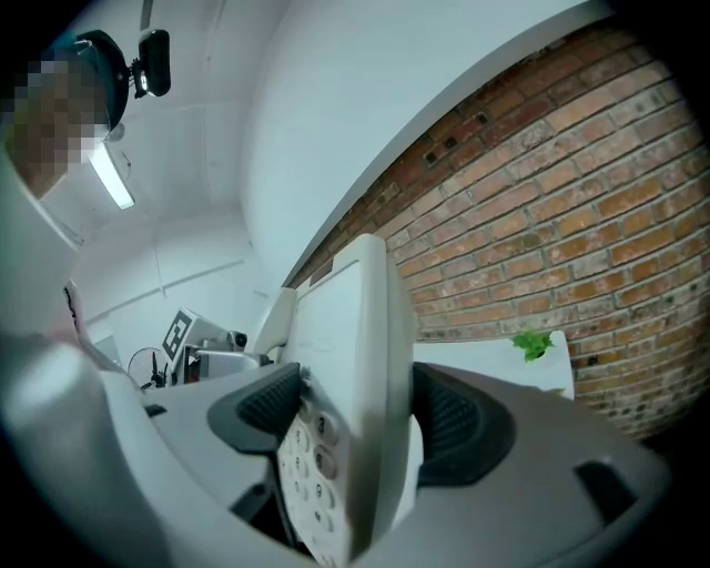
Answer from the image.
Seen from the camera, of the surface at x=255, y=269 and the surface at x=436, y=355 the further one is the surface at x=255, y=269.
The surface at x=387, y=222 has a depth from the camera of 63 centimetres.
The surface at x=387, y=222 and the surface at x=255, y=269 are 224 centimetres apart.
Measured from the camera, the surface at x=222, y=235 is 210 centimetres away.
